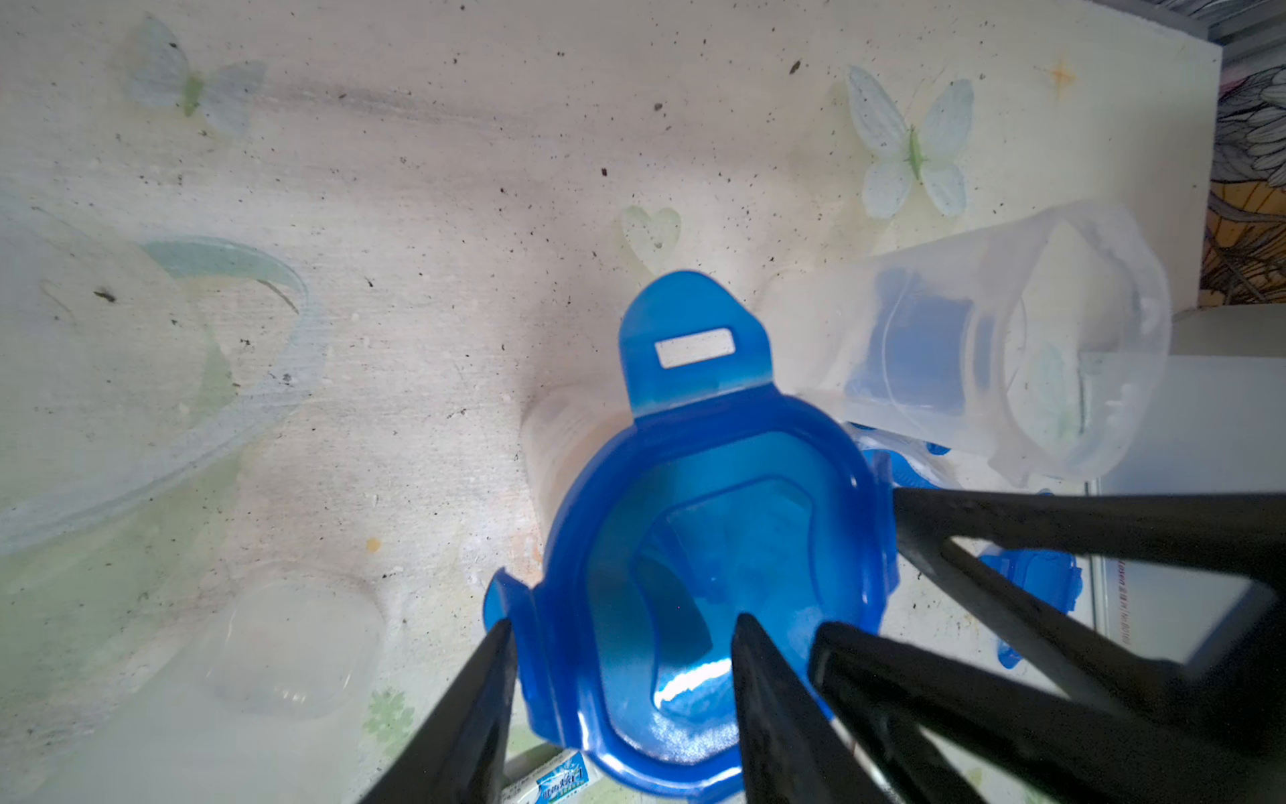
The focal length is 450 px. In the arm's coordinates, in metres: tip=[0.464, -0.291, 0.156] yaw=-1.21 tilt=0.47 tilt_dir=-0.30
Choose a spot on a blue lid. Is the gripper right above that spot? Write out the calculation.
Blue lid: at (725, 512)
Spot straight below the gripper: (628, 642)
Gap right in the image ≈ 0.023 m
Gap up in the image ≈ 0.023 m
Image right, in the arm's axes = (cos(yaw), sin(yaw)) = (cos(-1.21), sin(-1.21)) = (0.353, -0.936)
Image up, in the arm's axes = (-sin(yaw), cos(yaw)) = (0.936, 0.353)
Move = gap right × image right + gap up × image up = 0.023 × (0.353, -0.936) + 0.023 × (0.936, 0.353) = (0.030, -0.013) m
New position = tip + move = (0.464, -0.291) + (0.030, -0.013) = (0.494, -0.304) m
Length of the move = √(0.030² + (-0.013)²) = 0.033 m
Lined up (within 0.02 m)? 0.033 ≥ 0.02, so no
